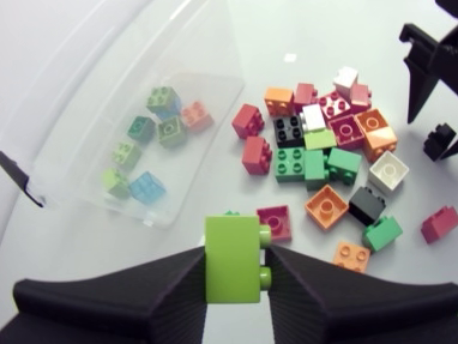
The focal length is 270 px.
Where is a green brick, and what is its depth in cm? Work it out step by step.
Position in the image: (290, 156)
Edges: (288, 149), (288, 181)
Apparent size = 181 - 149 = 32 px
True size ≈ 3.4 cm
Distance from the camera = focal length × true size / apparent size = 270 × 3.4 / 32 = 28.7 cm
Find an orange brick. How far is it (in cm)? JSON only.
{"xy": [351, 254], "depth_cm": 22.6}
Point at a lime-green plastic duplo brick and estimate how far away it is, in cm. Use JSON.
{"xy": [237, 235], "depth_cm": 9.7}
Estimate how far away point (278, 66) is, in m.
0.365
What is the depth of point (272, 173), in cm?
30.1
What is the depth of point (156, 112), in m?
0.219
